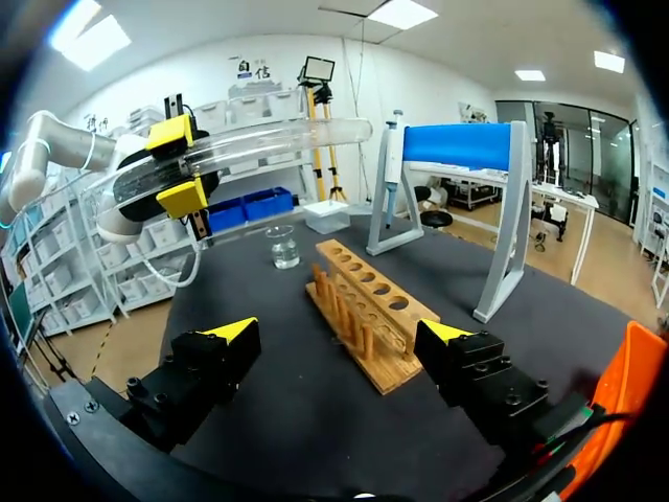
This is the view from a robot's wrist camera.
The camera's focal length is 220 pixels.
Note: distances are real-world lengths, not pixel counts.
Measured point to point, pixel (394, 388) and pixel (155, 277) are 211.5 cm apart.
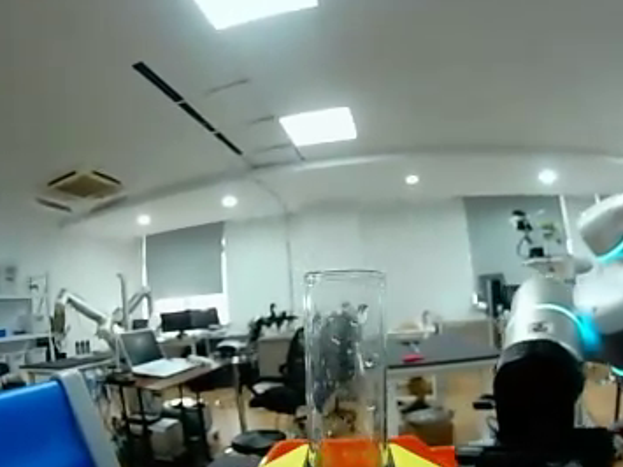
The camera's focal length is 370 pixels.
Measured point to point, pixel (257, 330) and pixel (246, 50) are 190.1 cm apart.
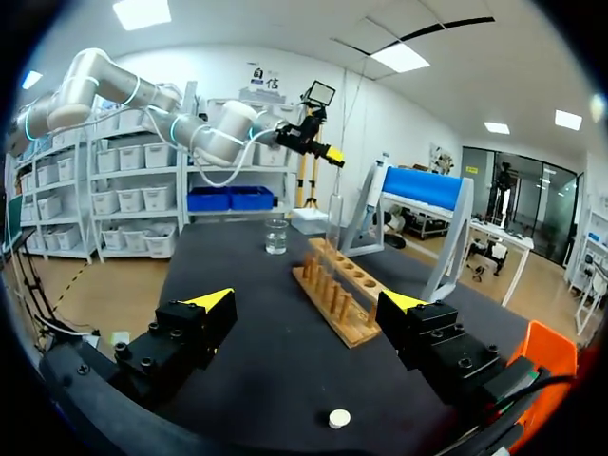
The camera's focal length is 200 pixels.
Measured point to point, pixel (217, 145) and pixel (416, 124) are 413.5 cm apart.
